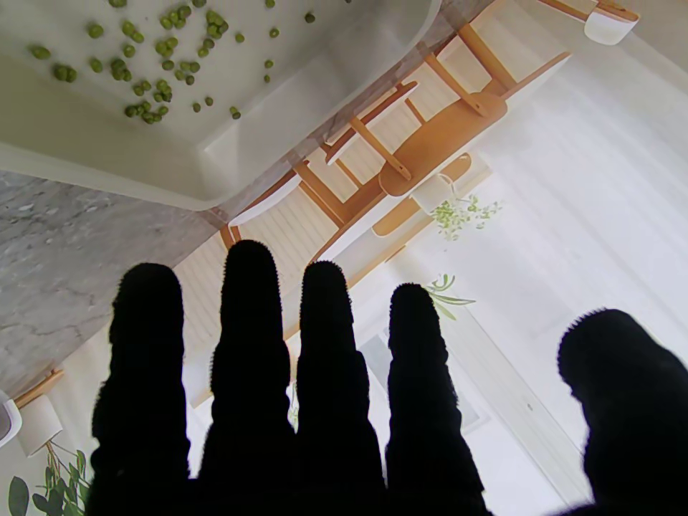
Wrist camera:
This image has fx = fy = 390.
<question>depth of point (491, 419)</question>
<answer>0.436 m.</answer>
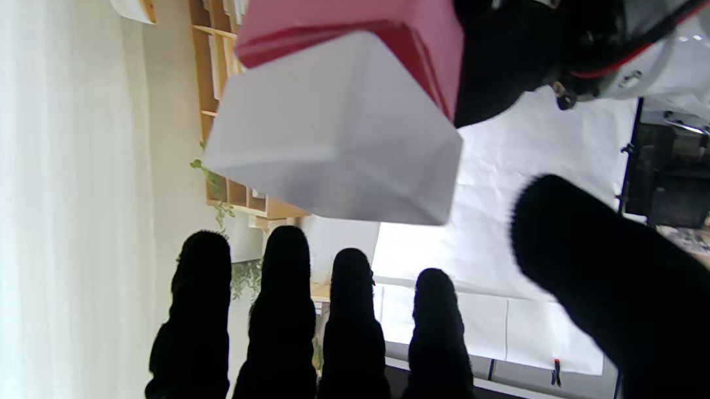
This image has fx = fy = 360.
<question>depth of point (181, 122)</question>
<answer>0.407 m.</answer>
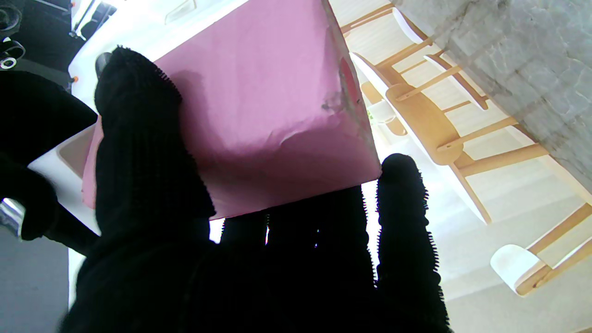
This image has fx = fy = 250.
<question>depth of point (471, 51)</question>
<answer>0.361 m.</answer>
